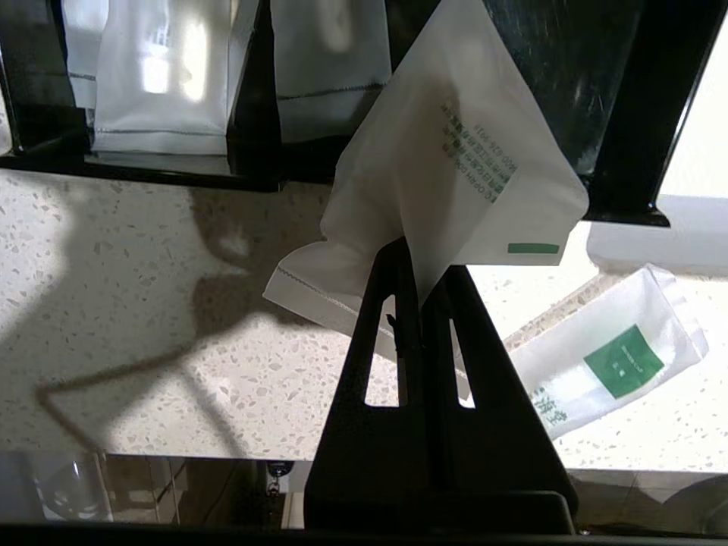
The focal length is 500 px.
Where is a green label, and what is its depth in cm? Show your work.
Position in the image: (626, 365)
Edge pixels: (600, 380), (649, 347)
Apparent size = sqrt((649 - 600)^2 + (380 - 347)^2) = 59 px
Actual size: about 2.7 cm
Distance = focal length * actual size / apparent size = 500 * 2.7 / 59 = 22.9 cm
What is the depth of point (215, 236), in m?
0.220
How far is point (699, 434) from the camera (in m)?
0.282
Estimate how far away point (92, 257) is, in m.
0.222
